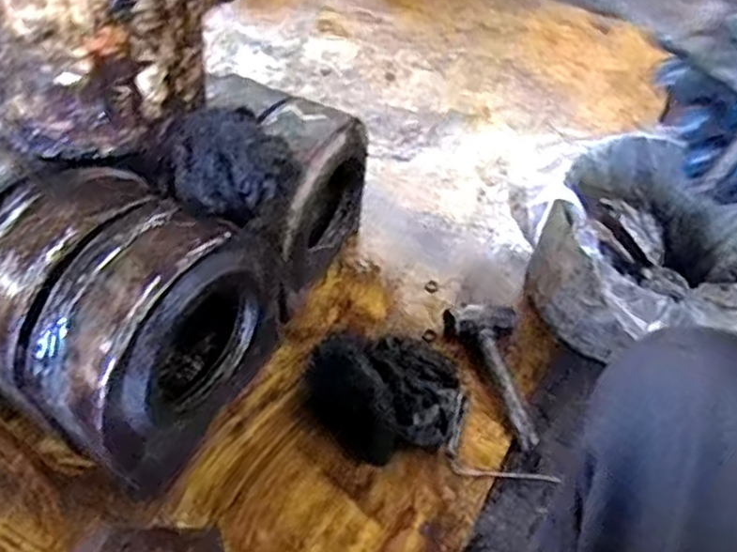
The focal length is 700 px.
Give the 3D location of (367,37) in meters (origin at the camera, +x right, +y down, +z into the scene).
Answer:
(-0.002, -0.519, 1.534)

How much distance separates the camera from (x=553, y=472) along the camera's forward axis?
0.878 metres

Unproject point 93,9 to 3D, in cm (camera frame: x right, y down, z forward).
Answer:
(-27.0, -26.2, 69.7)

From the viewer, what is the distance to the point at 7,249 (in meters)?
0.739

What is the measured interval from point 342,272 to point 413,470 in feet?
1.104

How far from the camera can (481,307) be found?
1005 mm

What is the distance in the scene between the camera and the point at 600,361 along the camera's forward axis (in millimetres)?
1010

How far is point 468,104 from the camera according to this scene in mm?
1392

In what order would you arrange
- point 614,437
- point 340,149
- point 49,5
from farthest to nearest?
point 340,149 > point 49,5 > point 614,437

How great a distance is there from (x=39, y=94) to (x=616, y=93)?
1.115 metres

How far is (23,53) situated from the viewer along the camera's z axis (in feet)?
2.337

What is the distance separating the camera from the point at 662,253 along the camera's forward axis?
110.0 centimetres

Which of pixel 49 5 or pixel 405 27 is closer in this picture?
pixel 49 5

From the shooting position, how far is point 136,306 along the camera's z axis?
681mm

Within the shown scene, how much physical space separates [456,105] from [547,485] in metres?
0.794

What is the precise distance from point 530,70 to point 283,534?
3.495 feet

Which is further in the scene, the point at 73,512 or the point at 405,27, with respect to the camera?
the point at 405,27

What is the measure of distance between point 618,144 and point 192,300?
24.98 inches

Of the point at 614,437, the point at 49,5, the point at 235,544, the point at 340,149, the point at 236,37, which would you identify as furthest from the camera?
the point at 236,37

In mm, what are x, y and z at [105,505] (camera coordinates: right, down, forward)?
(-314, 274, 842)

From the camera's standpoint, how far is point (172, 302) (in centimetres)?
70.2

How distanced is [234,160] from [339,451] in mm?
385

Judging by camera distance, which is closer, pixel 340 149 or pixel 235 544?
pixel 235 544
